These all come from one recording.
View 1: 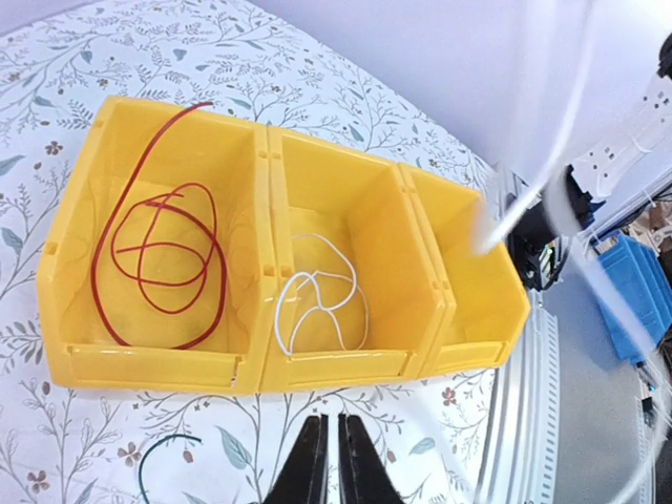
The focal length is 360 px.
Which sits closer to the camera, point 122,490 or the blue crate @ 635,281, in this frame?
point 122,490
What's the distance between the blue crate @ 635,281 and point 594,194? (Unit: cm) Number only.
28.3
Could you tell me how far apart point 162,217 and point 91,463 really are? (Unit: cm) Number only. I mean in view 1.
18.1
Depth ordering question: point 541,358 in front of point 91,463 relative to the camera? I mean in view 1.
no
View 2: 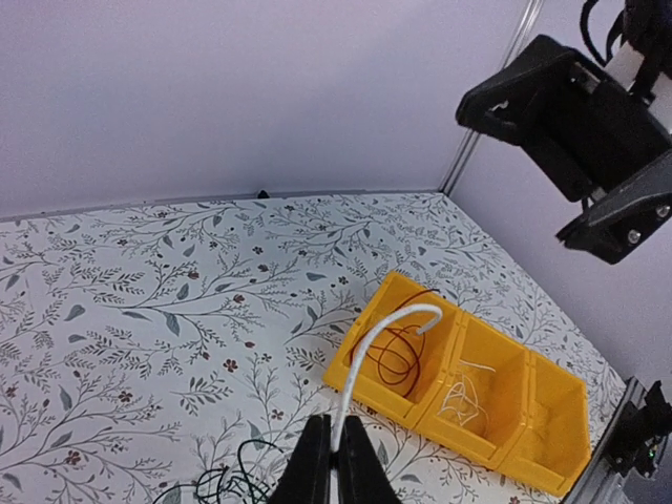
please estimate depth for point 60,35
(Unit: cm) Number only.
32.8
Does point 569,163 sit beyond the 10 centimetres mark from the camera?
yes
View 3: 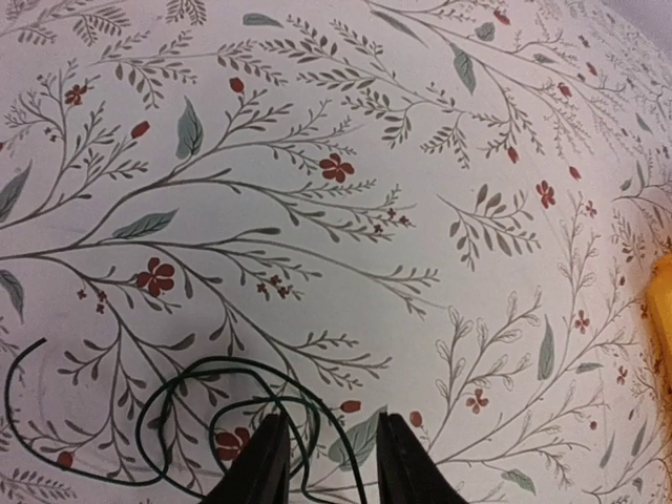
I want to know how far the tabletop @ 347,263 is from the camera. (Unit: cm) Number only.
15.0
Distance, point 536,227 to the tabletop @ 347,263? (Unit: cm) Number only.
11.2
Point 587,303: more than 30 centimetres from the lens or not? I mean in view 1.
yes
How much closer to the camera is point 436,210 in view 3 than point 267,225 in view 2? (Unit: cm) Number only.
44.7
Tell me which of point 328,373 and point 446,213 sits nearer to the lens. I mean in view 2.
point 328,373
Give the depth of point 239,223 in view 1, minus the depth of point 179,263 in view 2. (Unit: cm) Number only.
-25.4
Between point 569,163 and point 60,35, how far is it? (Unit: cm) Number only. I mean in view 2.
57.8
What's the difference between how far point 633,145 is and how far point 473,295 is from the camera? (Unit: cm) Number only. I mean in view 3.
6.9
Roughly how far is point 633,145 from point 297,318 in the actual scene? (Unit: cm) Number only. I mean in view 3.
31.5
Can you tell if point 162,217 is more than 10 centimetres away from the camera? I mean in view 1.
yes
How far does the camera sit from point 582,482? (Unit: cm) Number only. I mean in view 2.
36.5
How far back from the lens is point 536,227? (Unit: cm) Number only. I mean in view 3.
17.8
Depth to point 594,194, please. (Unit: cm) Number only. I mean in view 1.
37.9
